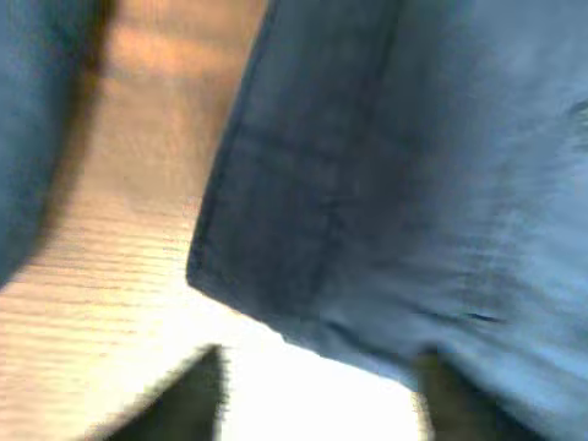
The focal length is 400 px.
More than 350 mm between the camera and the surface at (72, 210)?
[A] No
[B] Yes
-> A
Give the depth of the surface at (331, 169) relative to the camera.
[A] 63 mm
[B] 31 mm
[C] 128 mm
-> C
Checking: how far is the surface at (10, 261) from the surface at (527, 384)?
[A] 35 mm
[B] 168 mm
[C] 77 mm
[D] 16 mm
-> B
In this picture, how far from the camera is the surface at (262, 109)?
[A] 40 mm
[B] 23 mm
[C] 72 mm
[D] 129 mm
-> D
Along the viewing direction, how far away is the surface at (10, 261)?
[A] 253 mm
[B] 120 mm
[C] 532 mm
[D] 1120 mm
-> B
